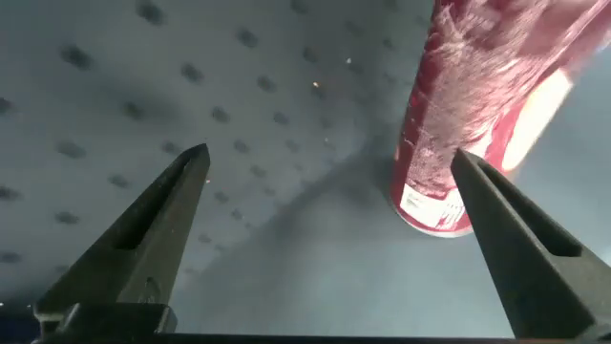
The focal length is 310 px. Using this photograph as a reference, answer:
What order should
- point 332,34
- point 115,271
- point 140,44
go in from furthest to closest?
point 332,34, point 140,44, point 115,271

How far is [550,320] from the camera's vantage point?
0.244ft

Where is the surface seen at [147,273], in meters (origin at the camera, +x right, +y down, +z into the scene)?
(-0.040, 0.025, 0.079)

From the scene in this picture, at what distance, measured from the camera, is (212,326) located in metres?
0.208

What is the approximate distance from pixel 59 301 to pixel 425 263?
0.200 meters

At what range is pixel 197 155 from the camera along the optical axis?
115mm

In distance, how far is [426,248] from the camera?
215mm

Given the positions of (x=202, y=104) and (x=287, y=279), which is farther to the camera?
(x=287, y=279)

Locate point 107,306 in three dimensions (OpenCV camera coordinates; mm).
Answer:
(-40, 27, 63)

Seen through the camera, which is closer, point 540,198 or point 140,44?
point 140,44

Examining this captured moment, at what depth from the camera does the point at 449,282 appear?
0.664 ft

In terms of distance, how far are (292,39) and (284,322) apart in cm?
17.1

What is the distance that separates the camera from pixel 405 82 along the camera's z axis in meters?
0.214

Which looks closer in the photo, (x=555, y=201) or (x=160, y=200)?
(x=160, y=200)

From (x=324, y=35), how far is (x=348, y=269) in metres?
0.150

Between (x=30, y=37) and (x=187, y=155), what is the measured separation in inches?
2.08

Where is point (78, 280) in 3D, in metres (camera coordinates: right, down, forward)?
(-0.051, 0.023, 0.069)

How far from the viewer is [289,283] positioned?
0.711 feet

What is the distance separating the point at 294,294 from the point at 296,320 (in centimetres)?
1.6

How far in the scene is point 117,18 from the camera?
9.1 cm

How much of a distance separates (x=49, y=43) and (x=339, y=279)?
192 millimetres

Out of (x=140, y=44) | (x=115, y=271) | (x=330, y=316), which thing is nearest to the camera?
(x=115, y=271)

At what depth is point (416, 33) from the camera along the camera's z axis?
18.4 centimetres
